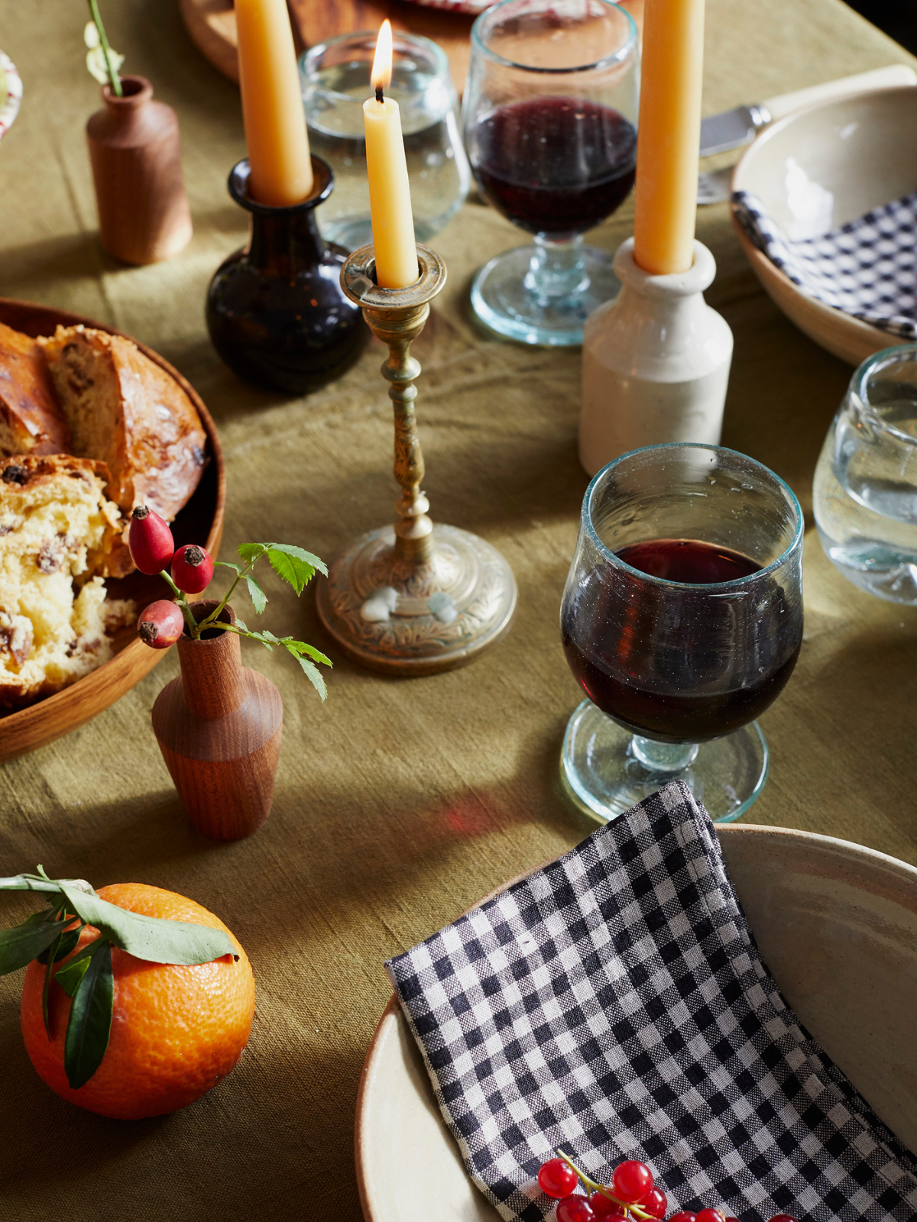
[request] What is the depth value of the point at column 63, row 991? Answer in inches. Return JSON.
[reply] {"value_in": 19.3}
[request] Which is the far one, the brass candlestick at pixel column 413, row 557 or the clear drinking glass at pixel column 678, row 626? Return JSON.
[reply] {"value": "brass candlestick"}
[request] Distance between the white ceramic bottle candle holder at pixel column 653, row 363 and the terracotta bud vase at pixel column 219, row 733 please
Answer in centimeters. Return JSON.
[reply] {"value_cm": 22.3}
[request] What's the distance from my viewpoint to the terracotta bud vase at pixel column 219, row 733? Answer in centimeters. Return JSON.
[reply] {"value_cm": 55.8}
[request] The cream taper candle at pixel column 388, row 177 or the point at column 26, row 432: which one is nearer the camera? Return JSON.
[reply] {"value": "cream taper candle at pixel column 388, row 177"}
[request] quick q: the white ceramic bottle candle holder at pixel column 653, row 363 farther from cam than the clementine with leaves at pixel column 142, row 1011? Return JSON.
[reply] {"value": true}
